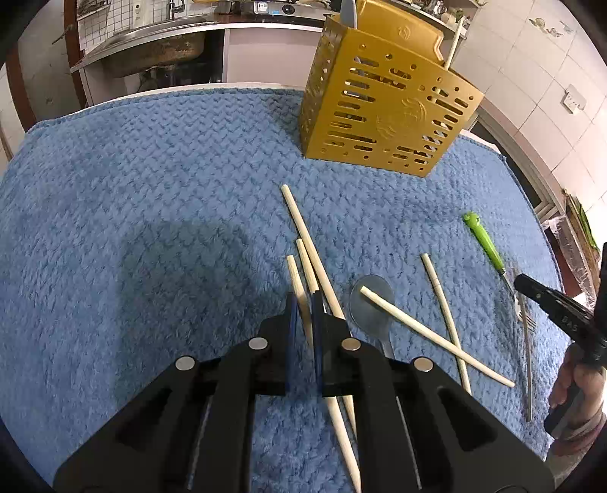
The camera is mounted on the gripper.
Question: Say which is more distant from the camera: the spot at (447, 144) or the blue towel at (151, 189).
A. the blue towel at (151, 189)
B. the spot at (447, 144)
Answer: B

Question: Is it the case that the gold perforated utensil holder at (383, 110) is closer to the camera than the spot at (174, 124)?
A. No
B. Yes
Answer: B

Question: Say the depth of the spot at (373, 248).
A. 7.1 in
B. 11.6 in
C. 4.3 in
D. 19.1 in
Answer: A

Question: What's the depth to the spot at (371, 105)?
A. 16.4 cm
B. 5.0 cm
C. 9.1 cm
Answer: A

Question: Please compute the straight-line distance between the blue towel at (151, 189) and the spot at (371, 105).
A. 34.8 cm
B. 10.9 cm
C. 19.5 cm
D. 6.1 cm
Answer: C

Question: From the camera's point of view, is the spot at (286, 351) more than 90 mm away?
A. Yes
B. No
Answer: B

